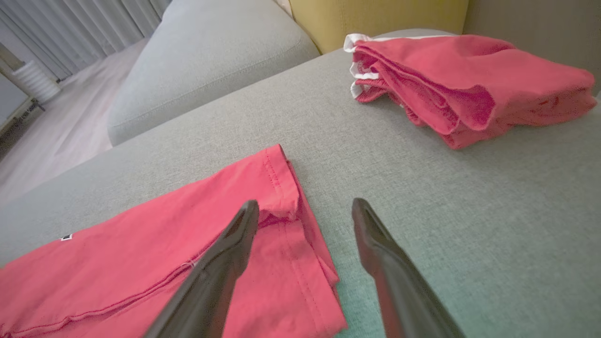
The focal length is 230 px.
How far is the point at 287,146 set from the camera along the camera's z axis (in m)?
0.229

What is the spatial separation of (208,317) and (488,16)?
2.195ft

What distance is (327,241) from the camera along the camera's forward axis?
16.3 centimetres

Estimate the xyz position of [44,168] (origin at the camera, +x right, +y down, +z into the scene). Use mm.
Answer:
(-1571, -116, 1346)

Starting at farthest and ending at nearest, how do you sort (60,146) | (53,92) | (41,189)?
(53,92), (60,146), (41,189)

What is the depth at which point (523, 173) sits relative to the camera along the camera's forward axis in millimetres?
159

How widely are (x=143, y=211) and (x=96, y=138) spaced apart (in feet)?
5.321

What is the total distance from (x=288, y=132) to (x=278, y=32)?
0.440 meters

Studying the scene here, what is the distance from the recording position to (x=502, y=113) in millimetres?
134

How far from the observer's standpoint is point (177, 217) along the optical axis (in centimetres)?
19.1

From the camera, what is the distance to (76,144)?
55.39 inches

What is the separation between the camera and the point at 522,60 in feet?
0.570

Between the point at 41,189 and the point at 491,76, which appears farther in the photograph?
the point at 41,189

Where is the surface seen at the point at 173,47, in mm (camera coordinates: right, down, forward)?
(-358, -398, 640)

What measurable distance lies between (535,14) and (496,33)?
7.5cm

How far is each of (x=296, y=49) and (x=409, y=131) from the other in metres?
0.421

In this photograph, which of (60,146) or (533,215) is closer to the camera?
(533,215)

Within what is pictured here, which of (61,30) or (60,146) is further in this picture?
(61,30)

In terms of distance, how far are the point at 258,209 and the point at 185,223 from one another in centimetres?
11.6

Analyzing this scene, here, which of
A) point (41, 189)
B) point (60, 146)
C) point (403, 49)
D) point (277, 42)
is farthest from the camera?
point (60, 146)

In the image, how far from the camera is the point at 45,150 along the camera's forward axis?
152.6 cm

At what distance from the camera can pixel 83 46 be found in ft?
9.120

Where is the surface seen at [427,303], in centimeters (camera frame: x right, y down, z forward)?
(3.4, 3.1, 6.0)
